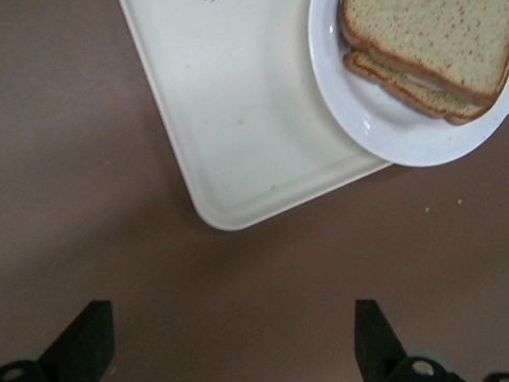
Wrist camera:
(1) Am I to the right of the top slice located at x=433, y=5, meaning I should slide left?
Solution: no
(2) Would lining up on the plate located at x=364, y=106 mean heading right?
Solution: yes
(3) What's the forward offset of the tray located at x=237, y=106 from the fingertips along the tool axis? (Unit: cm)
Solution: 17.9 cm
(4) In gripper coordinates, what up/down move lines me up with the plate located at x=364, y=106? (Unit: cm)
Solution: 8.5 cm up
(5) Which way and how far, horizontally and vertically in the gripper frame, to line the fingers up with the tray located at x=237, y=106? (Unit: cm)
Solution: 1.0 cm left, 8.5 cm up
